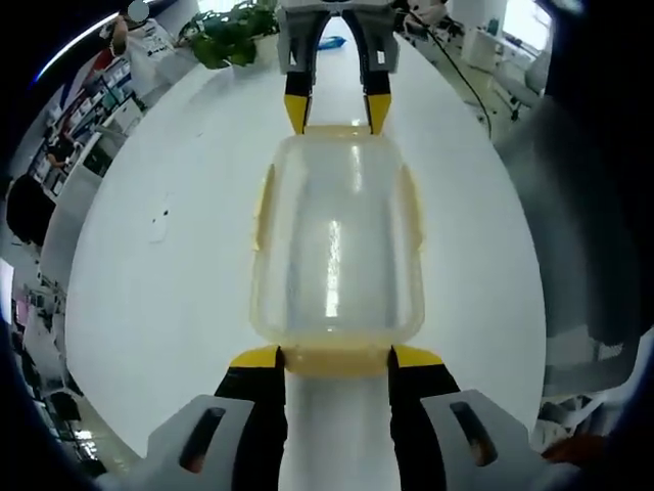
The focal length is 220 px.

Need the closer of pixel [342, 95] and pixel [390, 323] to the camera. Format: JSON {"answer": "pixel [390, 323]"}
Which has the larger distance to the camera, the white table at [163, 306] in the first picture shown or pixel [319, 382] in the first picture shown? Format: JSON {"answer": "white table at [163, 306] in the first picture shown"}
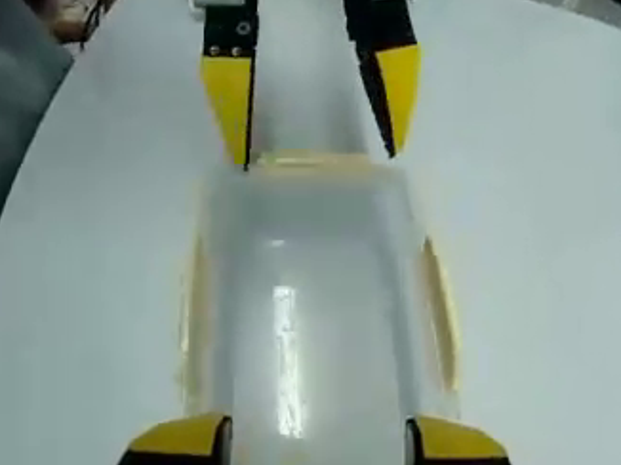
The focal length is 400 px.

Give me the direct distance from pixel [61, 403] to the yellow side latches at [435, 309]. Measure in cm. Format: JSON {"answer_cm": 24.1}
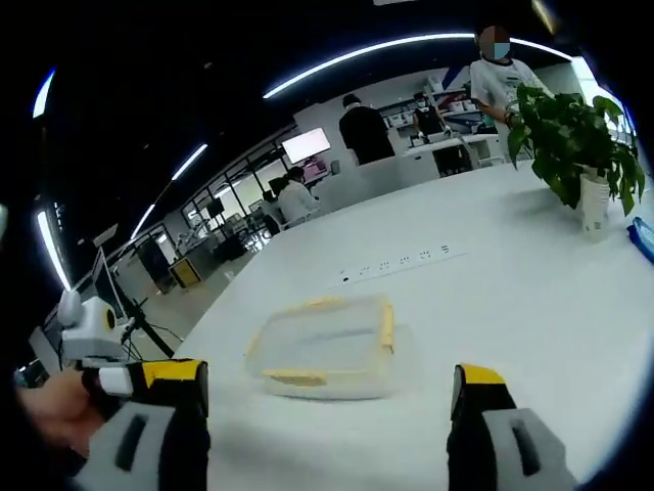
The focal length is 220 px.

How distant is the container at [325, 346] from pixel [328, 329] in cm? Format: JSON {"answer_cm": 3.5}
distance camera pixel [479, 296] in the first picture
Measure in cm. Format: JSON {"answer_cm": 20.2}
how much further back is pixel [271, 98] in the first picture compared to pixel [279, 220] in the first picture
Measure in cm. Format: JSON {"answer_cm": 16.5}
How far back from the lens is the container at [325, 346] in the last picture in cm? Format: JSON {"answer_cm": 30.4}
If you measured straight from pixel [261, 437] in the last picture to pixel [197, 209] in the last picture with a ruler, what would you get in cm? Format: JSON {"answer_cm": 647.2}
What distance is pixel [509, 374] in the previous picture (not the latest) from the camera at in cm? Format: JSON {"answer_cm": 21.8}
